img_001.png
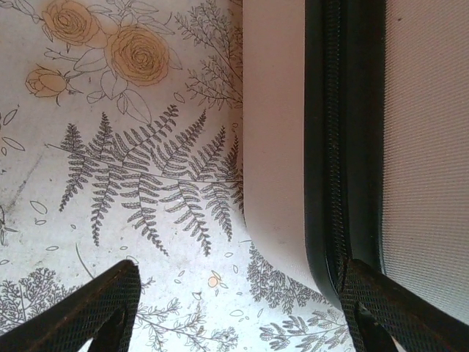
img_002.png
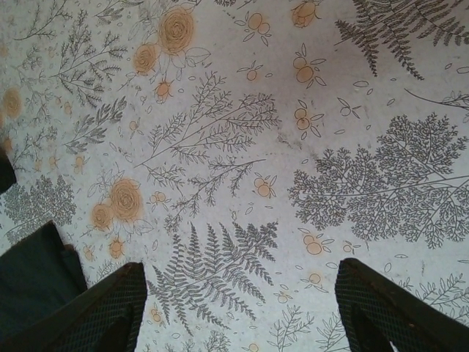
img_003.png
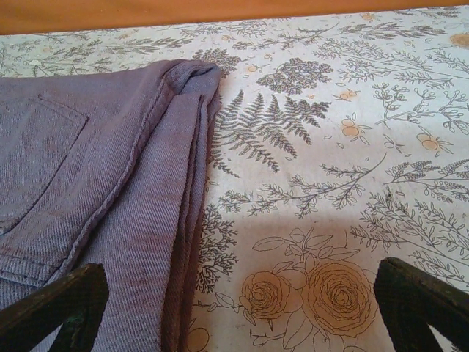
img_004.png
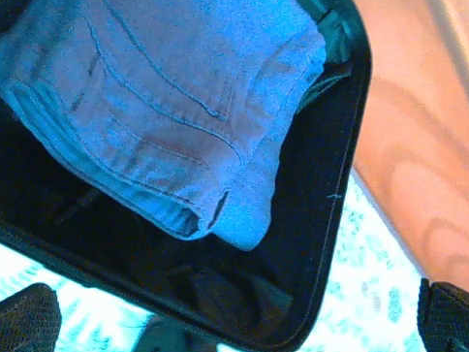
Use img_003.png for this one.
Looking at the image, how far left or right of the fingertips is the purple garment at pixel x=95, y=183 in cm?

left 9.0 centimeters

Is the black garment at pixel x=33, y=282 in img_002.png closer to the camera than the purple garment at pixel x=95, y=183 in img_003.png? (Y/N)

N

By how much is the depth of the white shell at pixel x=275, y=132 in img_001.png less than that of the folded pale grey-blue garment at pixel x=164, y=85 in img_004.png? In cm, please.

10.9 centimeters

